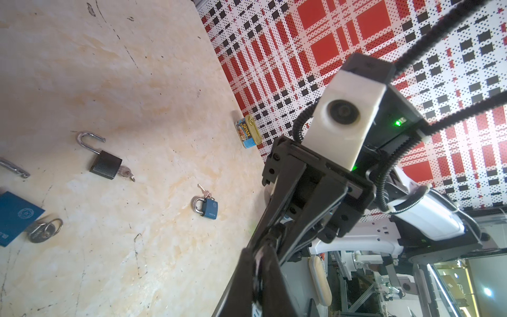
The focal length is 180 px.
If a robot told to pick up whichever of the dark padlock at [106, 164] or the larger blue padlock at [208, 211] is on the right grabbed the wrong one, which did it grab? the dark padlock
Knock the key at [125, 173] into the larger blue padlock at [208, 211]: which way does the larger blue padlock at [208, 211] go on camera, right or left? right
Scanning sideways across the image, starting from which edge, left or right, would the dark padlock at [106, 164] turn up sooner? left
